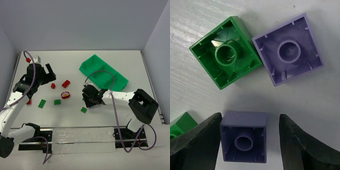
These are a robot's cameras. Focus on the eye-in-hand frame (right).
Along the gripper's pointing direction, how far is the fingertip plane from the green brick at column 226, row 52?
2.1 cm.
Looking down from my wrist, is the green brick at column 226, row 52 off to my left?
Yep.
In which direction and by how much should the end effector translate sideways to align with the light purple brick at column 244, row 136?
0.4 cm to the left.
